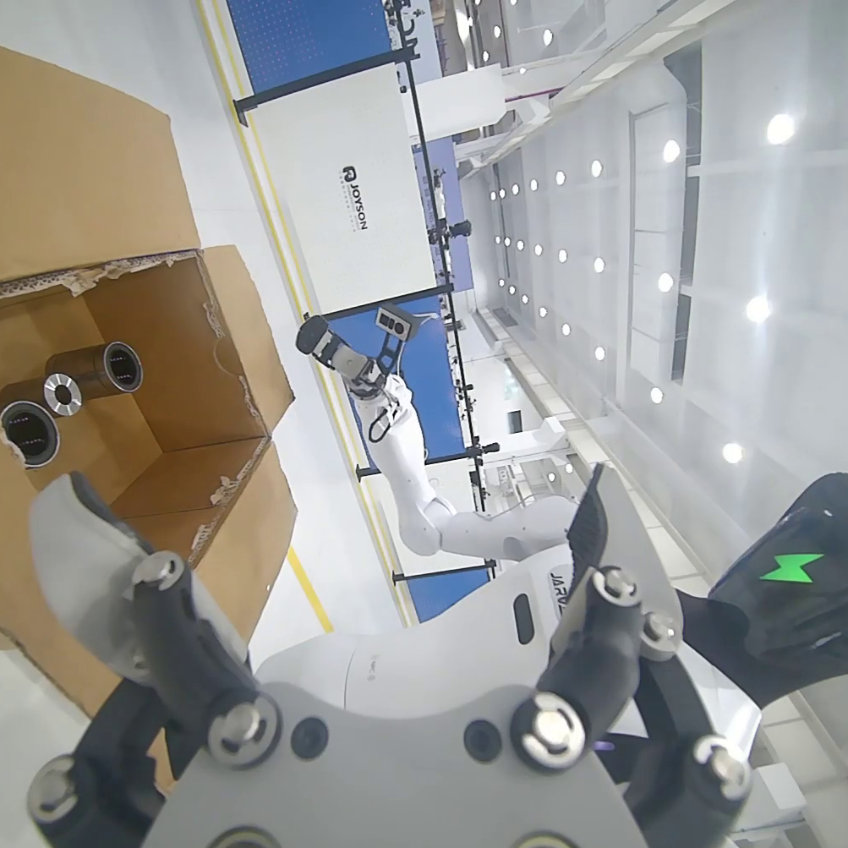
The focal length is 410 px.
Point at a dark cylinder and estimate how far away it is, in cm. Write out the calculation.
Pixel: (105, 370)
Edge pixels: (89, 347), (99, 397)
Size in the image = sqrt((99 - 89)^2 + (397 - 347)^2) = 51 px
Real size: about 4.8 cm
Depth = focal length * real size / size in the image = 410 * 4.8 / 51 = 38.6 cm
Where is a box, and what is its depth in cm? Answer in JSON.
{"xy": [37, 218], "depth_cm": 21.9}
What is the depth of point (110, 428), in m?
0.449
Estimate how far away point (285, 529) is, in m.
0.524
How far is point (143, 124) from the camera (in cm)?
31.4
